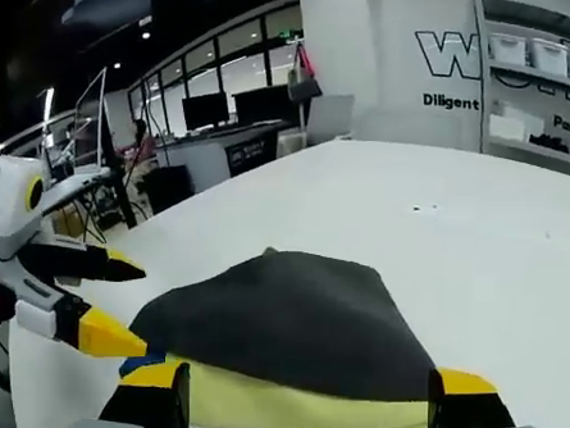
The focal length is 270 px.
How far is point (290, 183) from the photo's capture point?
0.595 meters

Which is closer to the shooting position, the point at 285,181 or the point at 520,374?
the point at 520,374

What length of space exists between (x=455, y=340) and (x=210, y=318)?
0.192 metres

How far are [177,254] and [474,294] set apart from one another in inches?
15.00

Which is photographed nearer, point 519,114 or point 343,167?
point 343,167

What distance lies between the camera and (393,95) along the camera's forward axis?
2.251 m

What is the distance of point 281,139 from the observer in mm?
2250

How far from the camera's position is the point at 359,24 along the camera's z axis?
76.57 inches

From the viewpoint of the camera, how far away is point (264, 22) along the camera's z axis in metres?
3.151

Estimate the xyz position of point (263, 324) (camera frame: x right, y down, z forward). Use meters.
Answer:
(-0.015, 0.071, 0.163)

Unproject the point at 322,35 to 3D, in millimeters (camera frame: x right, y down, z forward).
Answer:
(317, -1744, 2181)

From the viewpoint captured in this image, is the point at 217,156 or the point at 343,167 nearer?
the point at 343,167

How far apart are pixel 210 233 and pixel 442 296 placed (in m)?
0.335

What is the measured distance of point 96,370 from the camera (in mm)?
181

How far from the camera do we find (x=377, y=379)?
13.0cm

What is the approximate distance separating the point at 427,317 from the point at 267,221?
284 mm

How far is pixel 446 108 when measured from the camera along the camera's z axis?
2.019 meters

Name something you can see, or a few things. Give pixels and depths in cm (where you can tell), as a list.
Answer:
- yellow template [301, 410]: 12.5 cm
- table [545, 297]
